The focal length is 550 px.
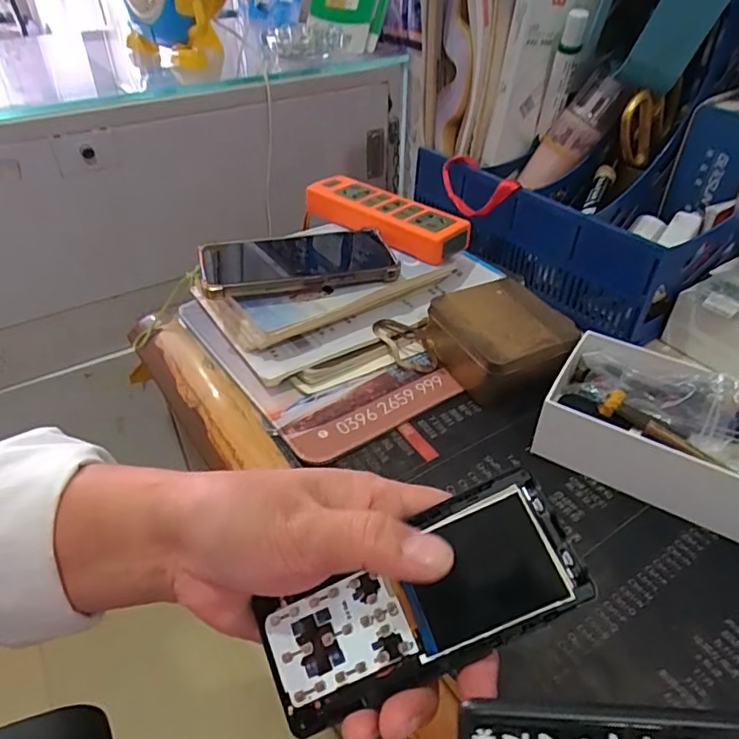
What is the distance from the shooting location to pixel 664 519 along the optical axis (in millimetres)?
359

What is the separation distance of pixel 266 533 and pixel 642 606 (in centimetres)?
23.3

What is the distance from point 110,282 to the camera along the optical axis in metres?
0.87

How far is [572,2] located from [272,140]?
1.667 feet

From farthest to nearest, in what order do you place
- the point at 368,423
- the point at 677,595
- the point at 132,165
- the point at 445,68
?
the point at 132,165 → the point at 445,68 → the point at 368,423 → the point at 677,595

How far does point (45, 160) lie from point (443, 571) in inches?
30.73

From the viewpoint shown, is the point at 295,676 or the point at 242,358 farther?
the point at 242,358

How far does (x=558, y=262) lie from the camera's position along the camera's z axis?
0.52 meters

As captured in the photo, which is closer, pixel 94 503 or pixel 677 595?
pixel 94 503

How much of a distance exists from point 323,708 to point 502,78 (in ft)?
1.81

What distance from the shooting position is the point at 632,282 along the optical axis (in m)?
0.47

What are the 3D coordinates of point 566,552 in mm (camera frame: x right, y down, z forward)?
(75, 70, 210)

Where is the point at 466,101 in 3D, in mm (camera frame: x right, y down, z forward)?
(101, -279, 576)

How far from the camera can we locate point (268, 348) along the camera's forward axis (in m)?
0.45

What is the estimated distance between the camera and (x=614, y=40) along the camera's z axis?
1.715 ft

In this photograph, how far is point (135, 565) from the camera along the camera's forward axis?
0.24 m

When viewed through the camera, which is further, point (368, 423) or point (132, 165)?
point (132, 165)

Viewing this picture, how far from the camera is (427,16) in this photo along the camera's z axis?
1.962 feet

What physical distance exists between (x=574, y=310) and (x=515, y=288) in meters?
0.08

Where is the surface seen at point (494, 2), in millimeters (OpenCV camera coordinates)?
(118, -345, 519)

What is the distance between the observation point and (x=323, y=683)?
8.31 inches

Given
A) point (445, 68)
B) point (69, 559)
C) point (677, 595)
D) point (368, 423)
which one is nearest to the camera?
point (69, 559)

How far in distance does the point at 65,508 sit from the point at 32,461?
0.131ft
